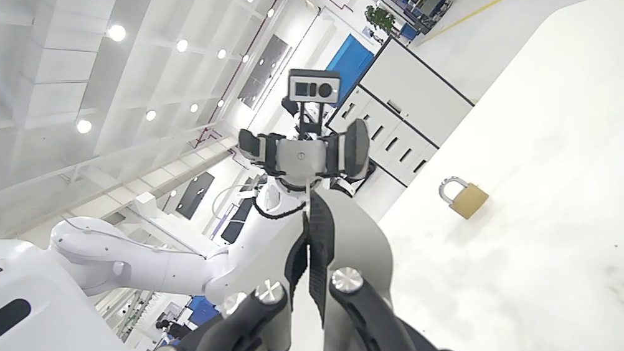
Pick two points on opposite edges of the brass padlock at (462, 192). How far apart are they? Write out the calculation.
True span ≈ 4.1 cm
Edge pixels: (451, 208), (469, 183)
Apparent span = sqrt((469 - 451)^2 + (208 - 183)^2) = 31 px
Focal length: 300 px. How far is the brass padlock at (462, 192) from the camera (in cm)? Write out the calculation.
Distance from the camera = focal length * true span / apparent span = 300 * 4.1 / 31 = 39.7 cm
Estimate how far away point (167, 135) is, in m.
5.371
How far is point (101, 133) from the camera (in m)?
4.009
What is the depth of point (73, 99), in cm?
328.0
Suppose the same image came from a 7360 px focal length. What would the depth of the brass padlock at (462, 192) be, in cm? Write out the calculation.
Distance from the camera = focal length * true span / apparent span = 7360 * 4.1 / 31 = 973.4 cm
